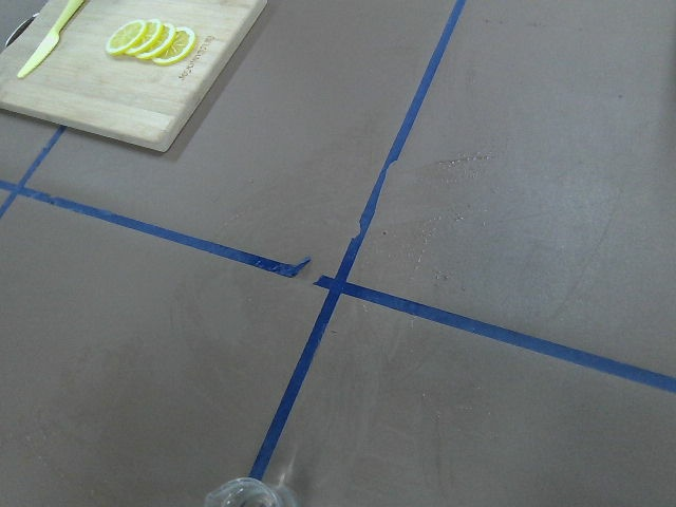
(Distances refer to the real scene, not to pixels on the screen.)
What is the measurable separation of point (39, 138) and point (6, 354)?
0.266 metres

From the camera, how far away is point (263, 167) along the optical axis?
482 millimetres

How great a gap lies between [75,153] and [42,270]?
0.479 ft

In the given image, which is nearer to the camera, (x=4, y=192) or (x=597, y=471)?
(x=597, y=471)

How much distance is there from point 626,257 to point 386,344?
0.193 m

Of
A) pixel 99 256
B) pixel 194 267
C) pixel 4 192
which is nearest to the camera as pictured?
pixel 194 267

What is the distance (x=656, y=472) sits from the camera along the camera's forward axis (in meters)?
0.301

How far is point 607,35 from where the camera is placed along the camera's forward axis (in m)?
0.467

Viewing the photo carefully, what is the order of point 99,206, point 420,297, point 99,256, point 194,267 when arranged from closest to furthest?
point 420,297, point 194,267, point 99,256, point 99,206

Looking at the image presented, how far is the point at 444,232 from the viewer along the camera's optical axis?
408 millimetres

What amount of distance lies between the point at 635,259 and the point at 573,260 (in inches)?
1.70

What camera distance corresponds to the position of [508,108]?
1.484ft

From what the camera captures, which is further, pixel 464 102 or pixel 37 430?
pixel 464 102

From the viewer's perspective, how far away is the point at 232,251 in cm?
44.3

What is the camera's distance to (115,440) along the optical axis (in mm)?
384

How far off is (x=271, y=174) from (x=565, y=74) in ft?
0.959

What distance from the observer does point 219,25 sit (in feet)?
1.874

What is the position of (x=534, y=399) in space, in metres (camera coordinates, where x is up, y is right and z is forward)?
(-0.102, 0.134, 0.335)

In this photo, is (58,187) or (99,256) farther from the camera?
(58,187)

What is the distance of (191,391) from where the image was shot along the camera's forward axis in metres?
0.390

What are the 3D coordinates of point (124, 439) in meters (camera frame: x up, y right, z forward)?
(-0.148, -0.169, 0.383)

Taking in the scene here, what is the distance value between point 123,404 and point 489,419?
0.286 metres

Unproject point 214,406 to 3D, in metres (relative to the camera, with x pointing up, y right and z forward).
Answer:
(-0.120, -0.097, 0.380)
